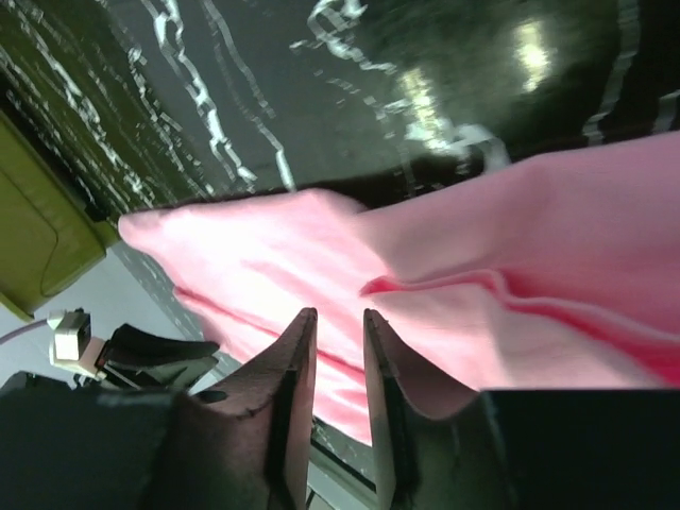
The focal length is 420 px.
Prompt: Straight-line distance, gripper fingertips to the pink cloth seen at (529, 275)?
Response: 65 millimeters

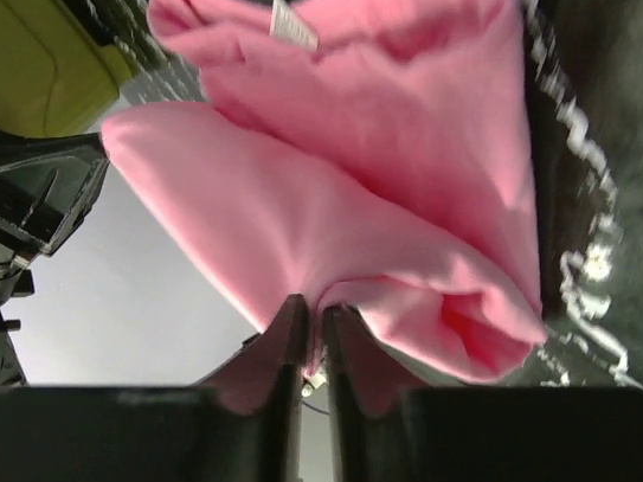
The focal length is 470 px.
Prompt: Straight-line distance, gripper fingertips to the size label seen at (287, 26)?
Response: 139 millimeters

